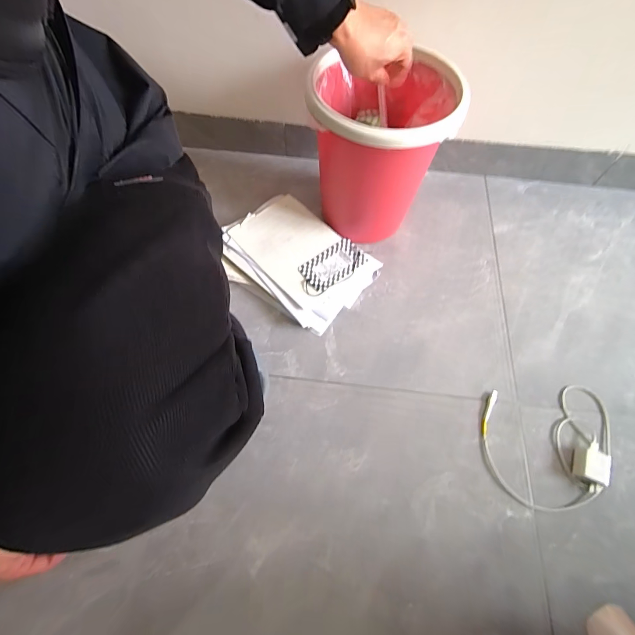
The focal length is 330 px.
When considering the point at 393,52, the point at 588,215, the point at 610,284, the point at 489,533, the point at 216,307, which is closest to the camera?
the point at 216,307

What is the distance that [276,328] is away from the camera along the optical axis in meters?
0.667

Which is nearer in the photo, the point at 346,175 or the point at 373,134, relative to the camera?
the point at 373,134

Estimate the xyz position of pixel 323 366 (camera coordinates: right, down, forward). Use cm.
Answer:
(1.1, 9.5, 62.9)

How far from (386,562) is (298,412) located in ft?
0.866

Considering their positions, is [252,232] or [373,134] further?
[252,232]

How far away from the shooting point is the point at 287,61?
1.969 feet

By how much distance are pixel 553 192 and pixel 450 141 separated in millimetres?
297

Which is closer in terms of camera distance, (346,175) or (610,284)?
(346,175)

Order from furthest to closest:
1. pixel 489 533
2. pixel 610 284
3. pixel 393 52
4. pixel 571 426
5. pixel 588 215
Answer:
pixel 588 215 → pixel 610 284 → pixel 571 426 → pixel 489 533 → pixel 393 52

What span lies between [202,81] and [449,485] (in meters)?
0.897

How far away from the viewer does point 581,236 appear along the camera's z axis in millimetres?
783

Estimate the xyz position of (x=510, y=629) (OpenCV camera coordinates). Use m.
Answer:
(0.267, 0.432, 0.446)

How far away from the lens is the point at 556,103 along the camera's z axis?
70.1cm

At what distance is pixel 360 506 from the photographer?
0.525 m

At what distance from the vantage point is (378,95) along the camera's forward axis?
2.167 ft

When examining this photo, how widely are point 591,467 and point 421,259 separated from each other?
0.479 metres

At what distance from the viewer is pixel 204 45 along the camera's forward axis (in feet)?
1.954

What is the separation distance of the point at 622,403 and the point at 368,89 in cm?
76.0

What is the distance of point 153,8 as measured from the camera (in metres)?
0.537

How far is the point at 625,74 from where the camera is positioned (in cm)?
65.2

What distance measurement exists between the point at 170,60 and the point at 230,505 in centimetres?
81.4

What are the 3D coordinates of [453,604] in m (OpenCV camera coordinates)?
(0.193, 0.410, 0.460)
